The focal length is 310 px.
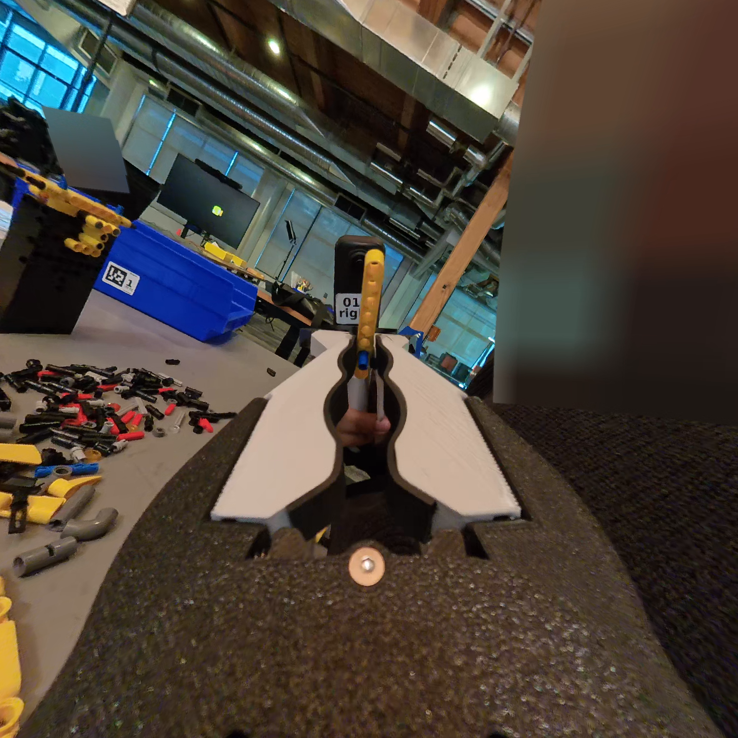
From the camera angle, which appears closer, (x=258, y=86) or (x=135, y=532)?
(x=135, y=532)

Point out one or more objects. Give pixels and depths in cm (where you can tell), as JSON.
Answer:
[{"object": "blue pin", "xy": [362, 359]}, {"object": "blue bin", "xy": [180, 287], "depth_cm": 44.4}, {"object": "grey table", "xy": [132, 339], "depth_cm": 35.3}]

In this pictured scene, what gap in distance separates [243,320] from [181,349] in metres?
0.186

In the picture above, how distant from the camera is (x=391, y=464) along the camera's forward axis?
0.075 metres

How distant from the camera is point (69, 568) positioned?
12.6 cm

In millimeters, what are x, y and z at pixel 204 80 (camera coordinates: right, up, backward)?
(-2443, 4295, -4604)

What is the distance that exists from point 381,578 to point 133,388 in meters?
0.289

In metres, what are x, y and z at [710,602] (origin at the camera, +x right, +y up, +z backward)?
(0.124, -0.085, -0.112)

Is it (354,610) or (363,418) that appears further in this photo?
(363,418)

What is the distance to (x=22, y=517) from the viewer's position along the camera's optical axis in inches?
5.04

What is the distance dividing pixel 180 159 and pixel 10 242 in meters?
6.182

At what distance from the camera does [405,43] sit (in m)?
2.090

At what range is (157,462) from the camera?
20.3 cm

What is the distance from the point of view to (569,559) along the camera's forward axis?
0.057m

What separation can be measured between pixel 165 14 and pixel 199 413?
6200 mm

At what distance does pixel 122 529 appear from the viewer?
0.153 metres

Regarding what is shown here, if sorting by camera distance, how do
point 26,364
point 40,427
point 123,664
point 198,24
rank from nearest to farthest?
1. point 123,664
2. point 40,427
3. point 26,364
4. point 198,24

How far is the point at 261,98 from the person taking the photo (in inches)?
167.81
